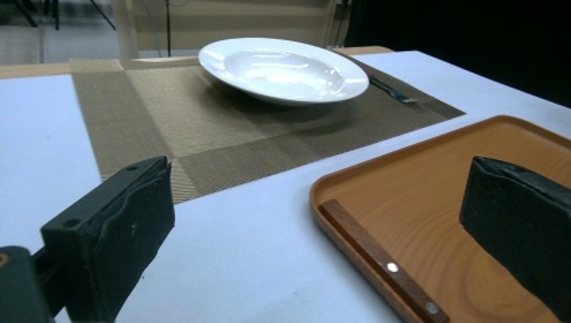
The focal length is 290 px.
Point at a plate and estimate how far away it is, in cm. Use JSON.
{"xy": [288, 72], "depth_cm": 42.5}
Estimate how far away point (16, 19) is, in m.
2.501
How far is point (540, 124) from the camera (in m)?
0.432
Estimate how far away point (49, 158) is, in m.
0.222
